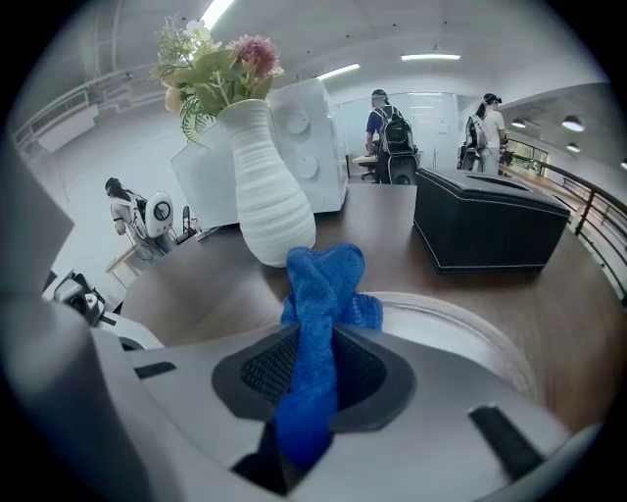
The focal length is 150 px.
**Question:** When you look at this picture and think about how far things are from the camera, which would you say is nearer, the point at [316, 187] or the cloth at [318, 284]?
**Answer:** The cloth at [318, 284].

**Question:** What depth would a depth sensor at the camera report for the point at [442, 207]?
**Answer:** ~12.7 cm.

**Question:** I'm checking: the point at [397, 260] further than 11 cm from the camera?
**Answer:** Yes.

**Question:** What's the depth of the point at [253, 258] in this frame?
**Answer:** ~24.9 cm.

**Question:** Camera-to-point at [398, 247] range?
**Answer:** ~19.3 cm.

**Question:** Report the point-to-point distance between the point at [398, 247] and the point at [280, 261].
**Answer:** ~16.4 cm.

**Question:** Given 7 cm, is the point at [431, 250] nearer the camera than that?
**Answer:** No.

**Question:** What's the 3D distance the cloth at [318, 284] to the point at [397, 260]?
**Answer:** ~12.1 cm.

